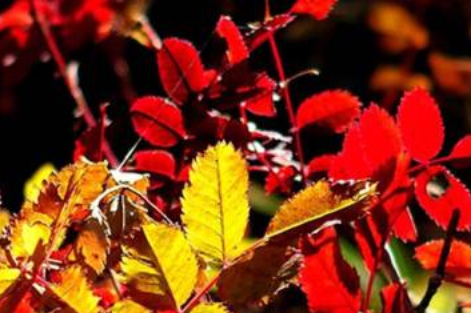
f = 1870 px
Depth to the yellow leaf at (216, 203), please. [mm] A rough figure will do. 449 millimeters
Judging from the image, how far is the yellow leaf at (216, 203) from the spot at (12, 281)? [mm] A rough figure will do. 53 millimeters
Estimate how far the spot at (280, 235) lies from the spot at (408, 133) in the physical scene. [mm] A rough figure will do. 71 millimeters
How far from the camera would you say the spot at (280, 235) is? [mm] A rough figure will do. 450 millimeters
